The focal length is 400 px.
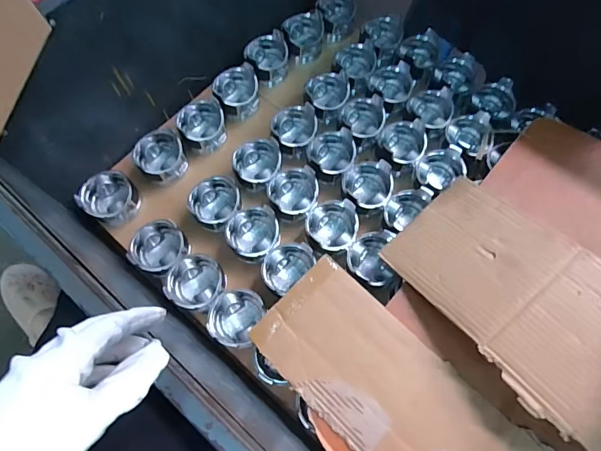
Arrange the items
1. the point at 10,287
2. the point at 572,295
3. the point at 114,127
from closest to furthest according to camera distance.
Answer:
the point at 572,295, the point at 114,127, the point at 10,287

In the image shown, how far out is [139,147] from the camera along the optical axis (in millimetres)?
715

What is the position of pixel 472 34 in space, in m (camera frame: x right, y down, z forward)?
(0.318, -0.354, 0.737)

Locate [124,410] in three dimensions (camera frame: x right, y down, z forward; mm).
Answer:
(-104, 109, 235)

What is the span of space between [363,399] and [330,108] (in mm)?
500

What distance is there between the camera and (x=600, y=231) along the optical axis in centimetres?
61.5

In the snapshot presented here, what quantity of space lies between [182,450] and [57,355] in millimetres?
177

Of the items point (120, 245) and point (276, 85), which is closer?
point (120, 245)

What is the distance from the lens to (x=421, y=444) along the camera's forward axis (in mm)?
514

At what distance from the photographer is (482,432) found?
515 mm

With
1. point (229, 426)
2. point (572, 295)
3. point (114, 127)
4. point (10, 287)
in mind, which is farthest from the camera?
point (10, 287)

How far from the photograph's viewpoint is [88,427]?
8.66 inches

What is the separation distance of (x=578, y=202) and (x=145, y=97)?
2.510ft

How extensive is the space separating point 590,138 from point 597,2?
223mm

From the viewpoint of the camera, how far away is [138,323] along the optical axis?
11.00 inches

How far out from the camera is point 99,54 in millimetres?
593

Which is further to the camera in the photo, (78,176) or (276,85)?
(276,85)

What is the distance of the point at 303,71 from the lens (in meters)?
0.848

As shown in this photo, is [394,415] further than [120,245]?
No

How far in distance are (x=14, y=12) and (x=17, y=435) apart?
1.417 ft

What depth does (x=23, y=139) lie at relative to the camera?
22.62 inches

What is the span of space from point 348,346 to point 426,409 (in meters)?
0.127

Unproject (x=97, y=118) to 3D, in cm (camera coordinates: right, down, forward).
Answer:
(-33.7, -17.7, 66.3)
